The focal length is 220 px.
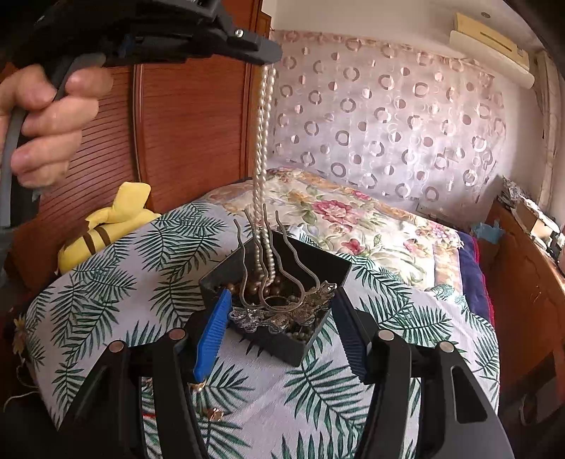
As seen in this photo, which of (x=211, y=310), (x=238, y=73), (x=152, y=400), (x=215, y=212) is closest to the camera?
(x=211, y=310)

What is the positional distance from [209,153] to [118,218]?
684 millimetres

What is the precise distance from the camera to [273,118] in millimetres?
2018

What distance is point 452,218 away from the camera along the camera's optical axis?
5.064 feet

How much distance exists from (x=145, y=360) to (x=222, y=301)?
5.0 cm

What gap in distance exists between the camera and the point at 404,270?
749mm

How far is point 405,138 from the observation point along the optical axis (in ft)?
4.976

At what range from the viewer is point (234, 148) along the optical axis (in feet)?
3.974

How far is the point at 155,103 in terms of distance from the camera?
0.653m

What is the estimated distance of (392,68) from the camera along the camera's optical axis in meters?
1.236

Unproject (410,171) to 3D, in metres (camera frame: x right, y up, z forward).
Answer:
(1.148, 0.597, 1.621)

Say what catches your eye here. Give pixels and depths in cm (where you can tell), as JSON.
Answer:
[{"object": "pearl necklace", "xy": [263, 155]}, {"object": "black box", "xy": [318, 268], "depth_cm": 26.8}, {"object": "yellow plush toy", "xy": [109, 222], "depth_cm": 50.3}, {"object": "palm-leaf cloth", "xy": [388, 318], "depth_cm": 24.9}, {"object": "metal hair comb", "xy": [279, 304]}]

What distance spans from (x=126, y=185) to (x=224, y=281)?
497 mm

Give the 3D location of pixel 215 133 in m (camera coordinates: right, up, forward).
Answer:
(-0.354, 0.563, 1.043)

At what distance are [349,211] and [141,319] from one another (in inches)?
42.50

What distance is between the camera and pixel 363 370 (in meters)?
0.065

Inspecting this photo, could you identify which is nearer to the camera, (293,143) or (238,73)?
(238,73)

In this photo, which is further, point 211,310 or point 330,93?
point 330,93
